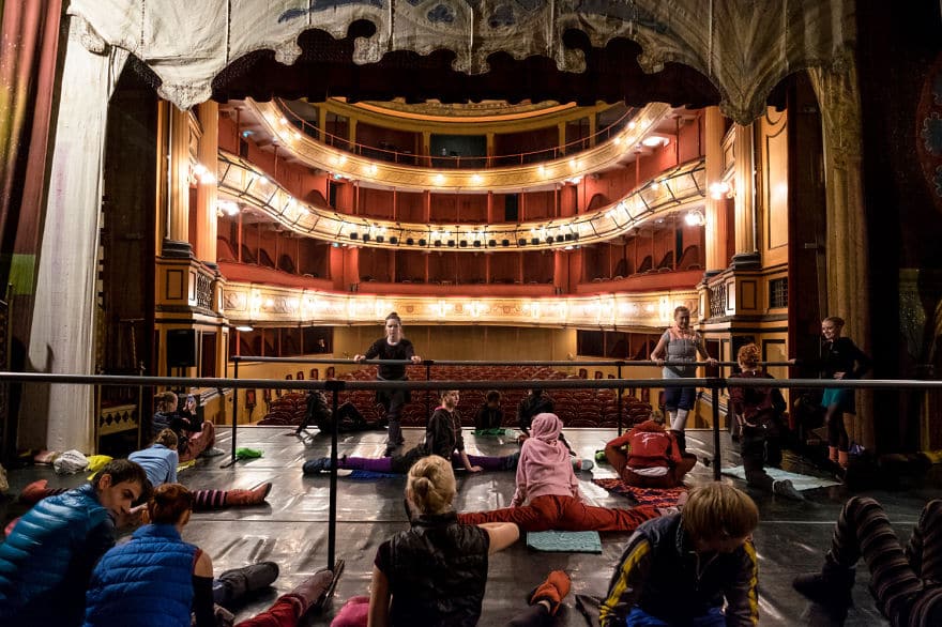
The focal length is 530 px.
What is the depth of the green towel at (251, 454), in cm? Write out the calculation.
Opposite edges: (235, 454), (263, 454)
Physical span across the line of sight ≈ 29.7 cm
Apparent span = 263 − 235 = 28 px
Distance from the camera = focal length × physical span ÷ apparent span = 530 × 29.7 ÷ 28 = 562.2 cm
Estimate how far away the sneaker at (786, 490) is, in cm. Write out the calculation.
Opposite edges: (772, 490), (804, 496)
Physical span across the line of sight ≈ 26.2 cm
Apparent span = √((804 − 772)² + (496 − 490)²) = 33 px
Distance from the camera = focal length × physical span ÷ apparent span = 530 × 26.2 ÷ 33 = 420.8 cm
